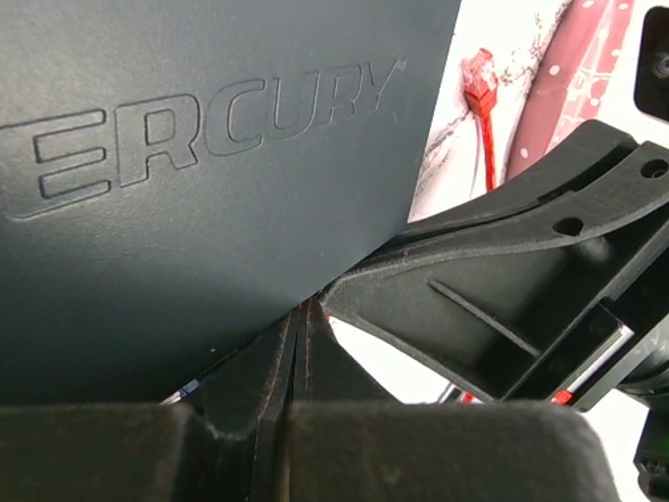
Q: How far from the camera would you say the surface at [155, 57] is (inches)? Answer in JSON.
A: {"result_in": 2.5}
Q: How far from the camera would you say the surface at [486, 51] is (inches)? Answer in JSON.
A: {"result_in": 9.3}
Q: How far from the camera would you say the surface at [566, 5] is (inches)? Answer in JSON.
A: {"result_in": 12.7}
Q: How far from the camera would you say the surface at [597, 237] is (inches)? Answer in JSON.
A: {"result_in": 6.5}
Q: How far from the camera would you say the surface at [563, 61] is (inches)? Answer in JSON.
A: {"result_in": 12.6}
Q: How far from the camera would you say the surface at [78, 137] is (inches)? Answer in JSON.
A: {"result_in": 2.4}
